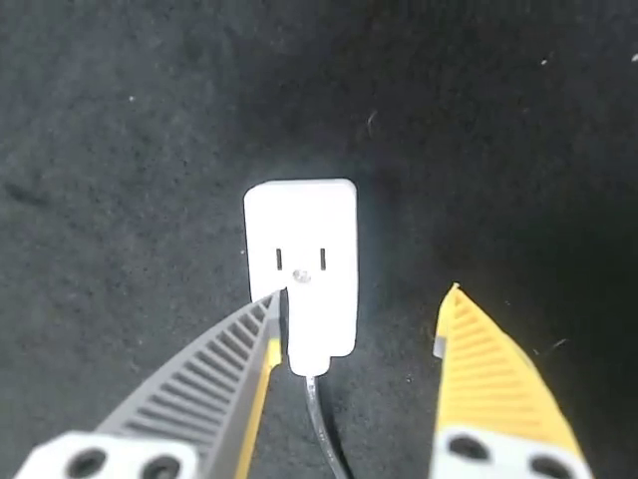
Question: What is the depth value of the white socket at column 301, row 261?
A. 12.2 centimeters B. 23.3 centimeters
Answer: A.

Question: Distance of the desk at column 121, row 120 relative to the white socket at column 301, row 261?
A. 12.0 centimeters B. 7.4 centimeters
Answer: B.

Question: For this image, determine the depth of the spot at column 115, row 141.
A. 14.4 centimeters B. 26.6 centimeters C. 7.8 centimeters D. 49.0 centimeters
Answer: A.

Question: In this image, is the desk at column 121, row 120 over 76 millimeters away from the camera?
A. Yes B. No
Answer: A.

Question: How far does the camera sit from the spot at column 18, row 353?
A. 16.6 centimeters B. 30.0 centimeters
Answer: A.

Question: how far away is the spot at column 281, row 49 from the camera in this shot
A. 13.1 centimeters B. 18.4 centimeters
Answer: A.

